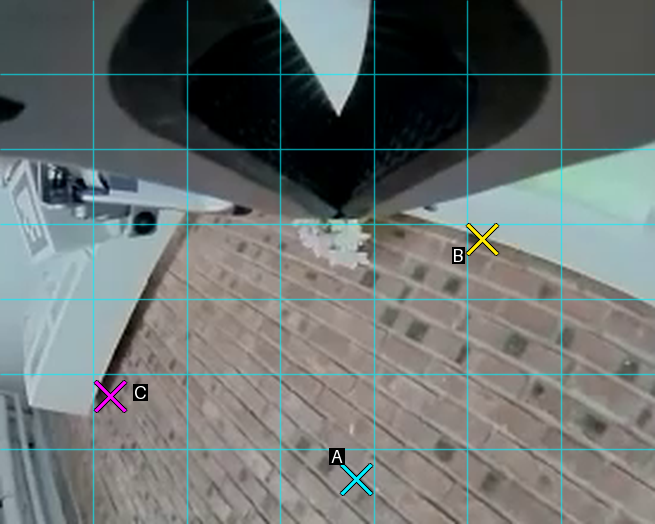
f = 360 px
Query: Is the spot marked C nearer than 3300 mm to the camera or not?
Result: Yes
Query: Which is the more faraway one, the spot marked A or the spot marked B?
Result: spot marked B
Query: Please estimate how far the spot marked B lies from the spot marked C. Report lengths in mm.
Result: 1561
